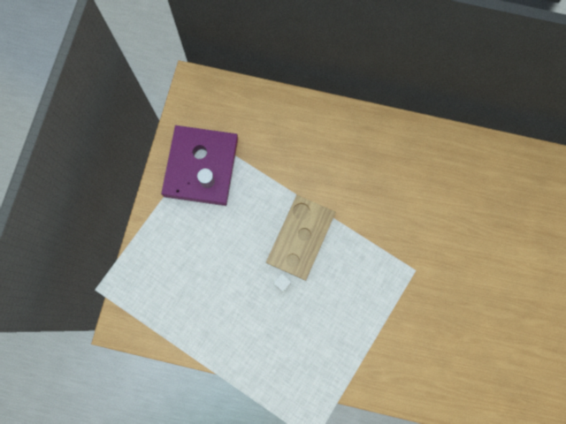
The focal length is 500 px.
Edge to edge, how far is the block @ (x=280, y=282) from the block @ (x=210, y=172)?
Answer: 19.3 centimeters
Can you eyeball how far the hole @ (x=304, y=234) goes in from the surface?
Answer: 1.1 centimeters
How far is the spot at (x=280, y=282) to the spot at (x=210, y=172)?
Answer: 27.2 centimeters
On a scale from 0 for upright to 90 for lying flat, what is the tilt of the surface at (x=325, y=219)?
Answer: 90°
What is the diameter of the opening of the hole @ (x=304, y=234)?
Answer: 2.9 centimeters
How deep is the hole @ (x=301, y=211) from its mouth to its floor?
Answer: 1.0 centimeters
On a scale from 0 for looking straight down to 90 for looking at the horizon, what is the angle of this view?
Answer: 13°
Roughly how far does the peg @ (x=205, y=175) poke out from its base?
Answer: 4.2 centimeters
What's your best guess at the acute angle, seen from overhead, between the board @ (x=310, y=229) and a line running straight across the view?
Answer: 66°
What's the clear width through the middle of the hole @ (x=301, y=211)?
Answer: 3.8 centimeters
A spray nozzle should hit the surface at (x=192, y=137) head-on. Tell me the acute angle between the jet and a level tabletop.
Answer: 90°
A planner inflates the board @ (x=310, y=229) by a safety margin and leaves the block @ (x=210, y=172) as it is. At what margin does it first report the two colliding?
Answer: 13.0 centimeters
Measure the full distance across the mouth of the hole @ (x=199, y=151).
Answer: 3.2 centimeters
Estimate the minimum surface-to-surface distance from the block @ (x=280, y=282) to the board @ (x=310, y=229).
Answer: 0.9 centimeters
